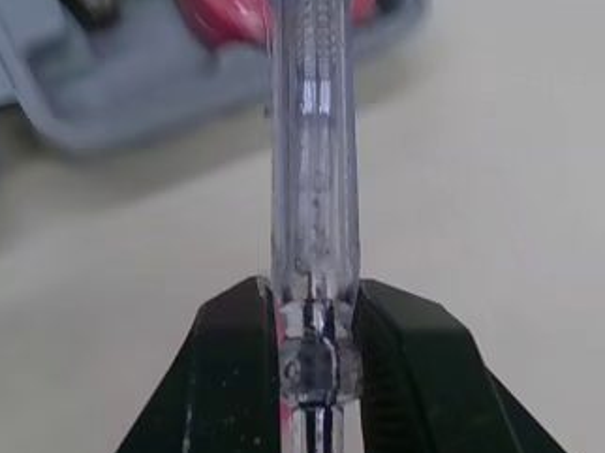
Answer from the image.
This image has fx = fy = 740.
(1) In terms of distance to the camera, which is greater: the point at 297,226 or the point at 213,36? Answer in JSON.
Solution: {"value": "point at 213,36"}
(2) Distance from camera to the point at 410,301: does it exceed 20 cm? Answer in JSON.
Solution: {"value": false}
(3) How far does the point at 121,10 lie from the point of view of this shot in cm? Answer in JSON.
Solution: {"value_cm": 19.3}
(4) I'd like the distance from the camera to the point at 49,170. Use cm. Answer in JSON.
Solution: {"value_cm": 18.5}
